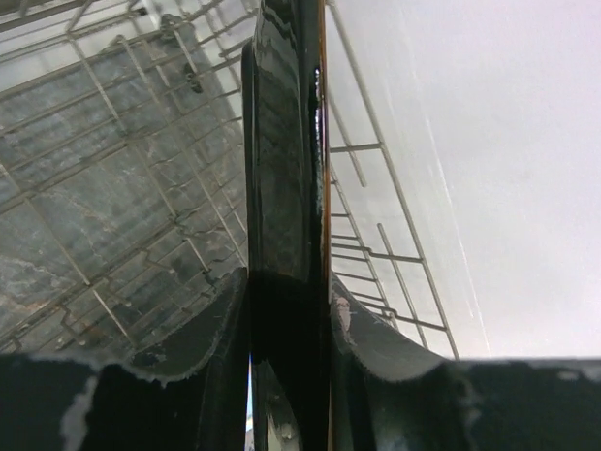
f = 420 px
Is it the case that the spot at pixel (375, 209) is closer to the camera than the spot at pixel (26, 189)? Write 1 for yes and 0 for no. 0
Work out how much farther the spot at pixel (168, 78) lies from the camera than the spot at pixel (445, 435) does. roughly 427 mm
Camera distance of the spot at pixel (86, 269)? roughly 423 mm
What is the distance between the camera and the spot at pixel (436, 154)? roughly 411 mm
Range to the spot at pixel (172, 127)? roughly 472 mm
